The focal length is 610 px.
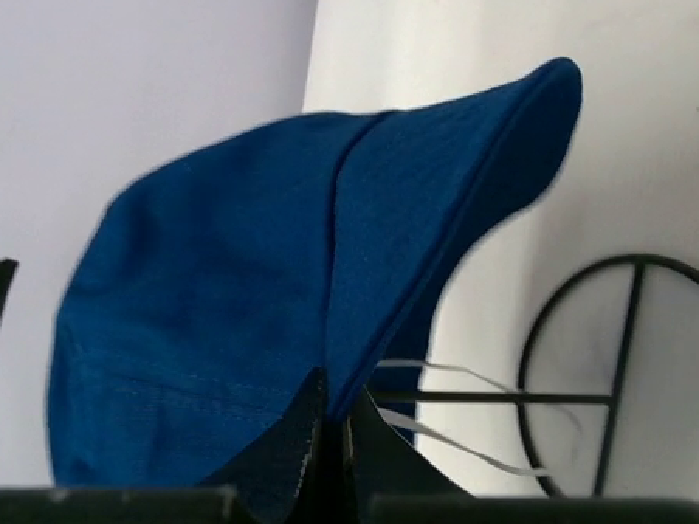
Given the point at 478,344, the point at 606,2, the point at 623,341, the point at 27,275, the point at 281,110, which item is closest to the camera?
the point at 623,341

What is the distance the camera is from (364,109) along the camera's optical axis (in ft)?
2.087

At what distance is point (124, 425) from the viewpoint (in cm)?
20.5

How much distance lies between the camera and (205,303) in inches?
8.33

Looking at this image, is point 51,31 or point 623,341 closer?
point 623,341

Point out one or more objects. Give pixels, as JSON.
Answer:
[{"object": "black wire ring", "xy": [619, 396]}]

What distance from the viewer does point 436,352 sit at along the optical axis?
17.80 inches

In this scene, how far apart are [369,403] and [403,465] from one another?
0.031 meters

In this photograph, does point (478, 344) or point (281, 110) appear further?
point (281, 110)

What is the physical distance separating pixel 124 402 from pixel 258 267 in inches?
2.63

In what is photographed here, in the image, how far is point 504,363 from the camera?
38.2 cm

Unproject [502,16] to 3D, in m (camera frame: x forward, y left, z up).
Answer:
(0.441, -0.108, 0.173)

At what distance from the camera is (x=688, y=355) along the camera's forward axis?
0.271 m

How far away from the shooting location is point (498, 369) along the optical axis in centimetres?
38.6

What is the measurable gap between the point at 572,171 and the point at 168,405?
26.6 centimetres

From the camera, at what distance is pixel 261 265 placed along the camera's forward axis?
0.207m

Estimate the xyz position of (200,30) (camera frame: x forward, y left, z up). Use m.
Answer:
(0.812, 0.195, 0.302)

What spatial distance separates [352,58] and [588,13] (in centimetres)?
35.5
